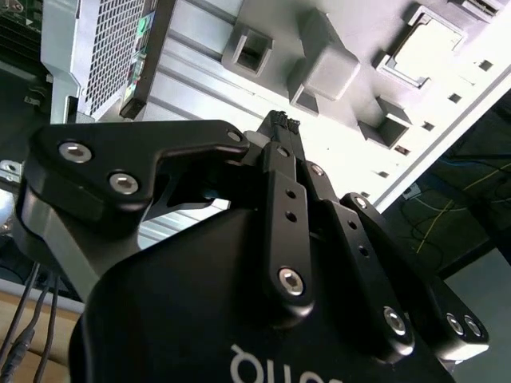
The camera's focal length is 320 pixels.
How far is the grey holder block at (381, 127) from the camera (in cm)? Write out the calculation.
True size ≈ 4.7 cm
Edges: (371, 140), (398, 107)
Apparent size = √((398 - 371)² + (140 - 107)²) = 43 px
Distance from the camera = focal length × true size / apparent size = 320 × 4.7 / 43 = 35.0 cm
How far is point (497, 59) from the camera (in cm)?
32.2
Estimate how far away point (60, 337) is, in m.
1.01
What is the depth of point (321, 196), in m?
0.12
